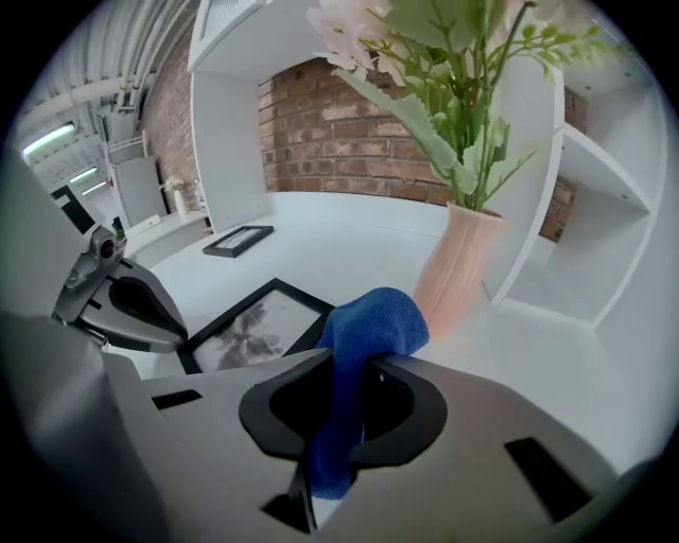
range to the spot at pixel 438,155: 6.4 cm.
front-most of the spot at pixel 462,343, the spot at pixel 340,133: The spot at pixel 462,343.
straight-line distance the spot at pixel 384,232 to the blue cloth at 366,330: 33.8 cm.
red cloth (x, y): No red cloth in view.
